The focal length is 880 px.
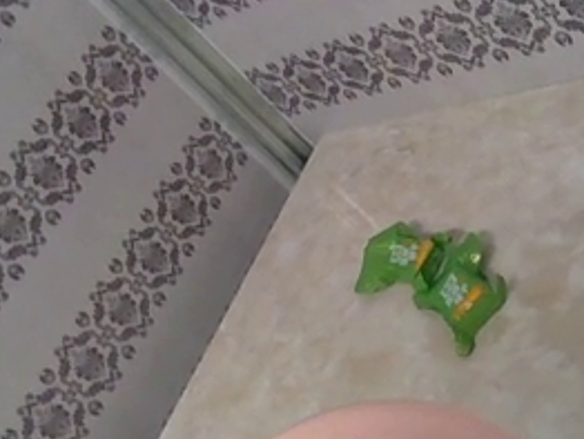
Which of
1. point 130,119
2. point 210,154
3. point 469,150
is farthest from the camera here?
point 210,154

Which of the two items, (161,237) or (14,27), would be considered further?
(161,237)

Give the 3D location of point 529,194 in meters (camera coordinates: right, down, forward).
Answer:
(0.177, -0.018, 0.646)

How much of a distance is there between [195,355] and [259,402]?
0.600 feet

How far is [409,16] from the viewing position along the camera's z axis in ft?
2.378

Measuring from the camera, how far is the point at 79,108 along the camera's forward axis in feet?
2.704

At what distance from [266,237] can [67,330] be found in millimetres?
210

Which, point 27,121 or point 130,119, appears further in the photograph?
point 130,119

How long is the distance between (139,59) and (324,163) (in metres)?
0.209

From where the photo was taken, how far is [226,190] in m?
0.923

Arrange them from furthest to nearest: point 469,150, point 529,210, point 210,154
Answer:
point 210,154 > point 469,150 > point 529,210

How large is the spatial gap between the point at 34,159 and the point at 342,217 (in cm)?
28.0

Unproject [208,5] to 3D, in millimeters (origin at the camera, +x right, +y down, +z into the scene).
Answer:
(-78, -202, 837)

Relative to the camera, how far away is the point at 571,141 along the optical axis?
0.651 m

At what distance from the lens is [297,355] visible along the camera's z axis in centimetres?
71.8

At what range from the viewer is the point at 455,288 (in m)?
0.606

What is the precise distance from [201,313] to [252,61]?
10.16 inches

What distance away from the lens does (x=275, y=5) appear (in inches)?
31.20

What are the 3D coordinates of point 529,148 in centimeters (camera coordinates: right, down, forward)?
(18.6, -5.6, 68.1)

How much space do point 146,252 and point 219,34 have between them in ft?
0.738

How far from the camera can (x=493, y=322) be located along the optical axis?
58.9 centimetres

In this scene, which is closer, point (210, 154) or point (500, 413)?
point (500, 413)

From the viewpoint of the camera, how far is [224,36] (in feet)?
2.843
